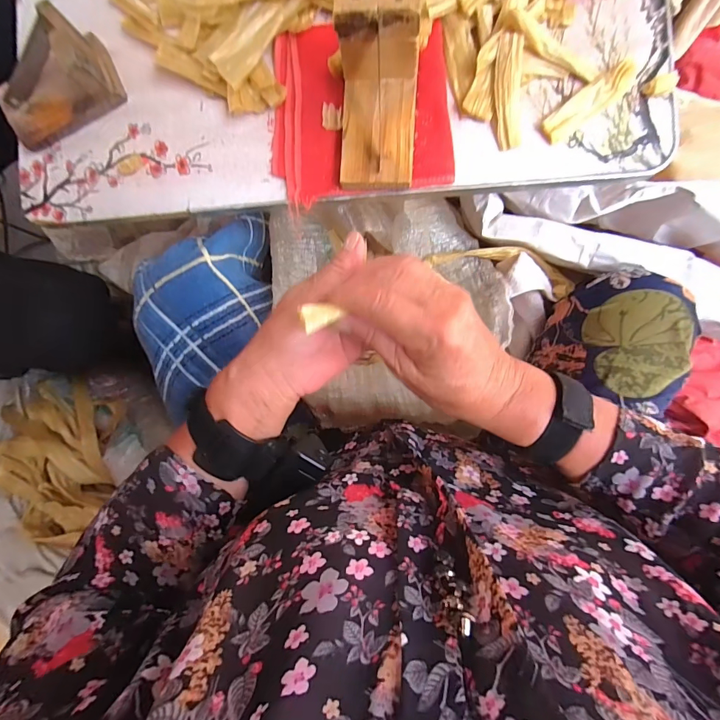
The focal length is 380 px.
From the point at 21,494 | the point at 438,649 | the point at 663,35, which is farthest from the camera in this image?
the point at 21,494

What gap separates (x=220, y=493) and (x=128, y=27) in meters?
0.453

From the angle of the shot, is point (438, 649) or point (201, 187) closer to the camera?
point (438, 649)

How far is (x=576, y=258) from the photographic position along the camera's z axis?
424 millimetres

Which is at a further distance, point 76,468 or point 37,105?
point 76,468

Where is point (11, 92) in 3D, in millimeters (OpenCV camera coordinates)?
(-330, -254, 366)

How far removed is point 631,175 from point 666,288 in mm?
101

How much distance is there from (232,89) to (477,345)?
32.1cm

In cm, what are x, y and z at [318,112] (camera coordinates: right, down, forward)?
(-3.6, -22.1, 33.9)

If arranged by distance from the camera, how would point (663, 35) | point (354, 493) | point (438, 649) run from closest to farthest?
point (438, 649) < point (354, 493) < point (663, 35)

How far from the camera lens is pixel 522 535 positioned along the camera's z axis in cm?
22.0

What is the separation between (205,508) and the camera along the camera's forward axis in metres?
0.266

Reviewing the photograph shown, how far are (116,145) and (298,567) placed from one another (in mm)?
423

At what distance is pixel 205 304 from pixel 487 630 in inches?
13.16

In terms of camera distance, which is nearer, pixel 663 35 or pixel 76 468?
pixel 663 35

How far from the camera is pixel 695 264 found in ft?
1.321

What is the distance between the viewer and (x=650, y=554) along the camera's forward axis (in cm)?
20.6

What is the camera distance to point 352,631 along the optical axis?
0.162 meters

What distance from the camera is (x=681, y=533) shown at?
232 mm

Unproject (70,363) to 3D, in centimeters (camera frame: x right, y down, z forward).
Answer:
(-47.0, 0.6, 63.5)

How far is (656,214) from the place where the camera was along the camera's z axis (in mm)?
412

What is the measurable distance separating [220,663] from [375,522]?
9.7 cm

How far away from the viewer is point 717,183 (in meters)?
0.411
